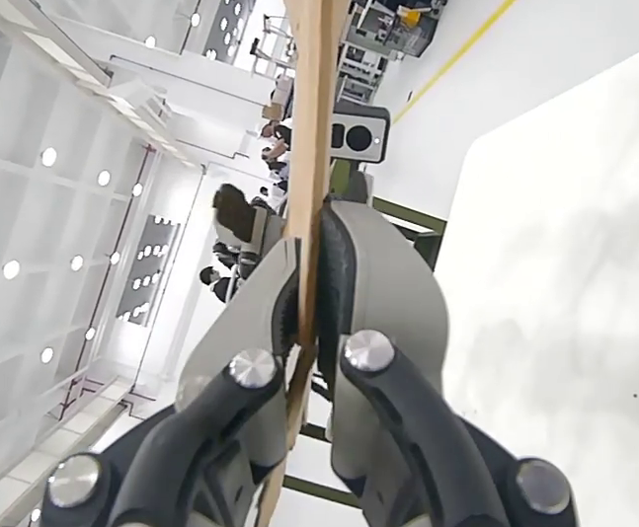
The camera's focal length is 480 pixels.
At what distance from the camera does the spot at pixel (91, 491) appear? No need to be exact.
Approx. 3 in

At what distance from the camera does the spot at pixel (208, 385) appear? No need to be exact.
Approx. 3 in

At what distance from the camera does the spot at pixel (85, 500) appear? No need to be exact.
Approx. 3 in

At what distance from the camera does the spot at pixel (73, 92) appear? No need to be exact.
Approx. 197 in

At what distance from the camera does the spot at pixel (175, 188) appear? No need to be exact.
Approx. 260 in

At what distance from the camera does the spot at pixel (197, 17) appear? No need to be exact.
Approx. 229 in

